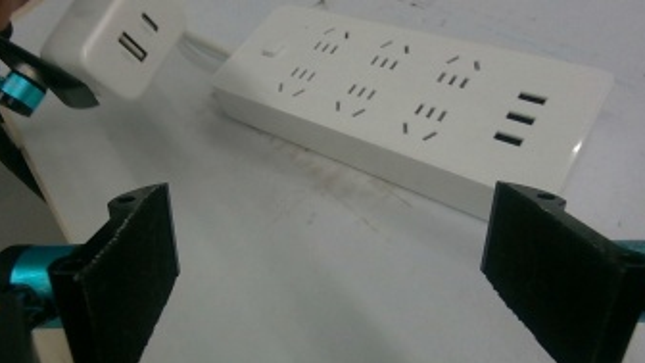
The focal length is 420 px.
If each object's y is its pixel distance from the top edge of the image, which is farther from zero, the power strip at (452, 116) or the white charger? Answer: the power strip
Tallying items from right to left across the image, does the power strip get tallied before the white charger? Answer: yes
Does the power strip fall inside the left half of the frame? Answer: no
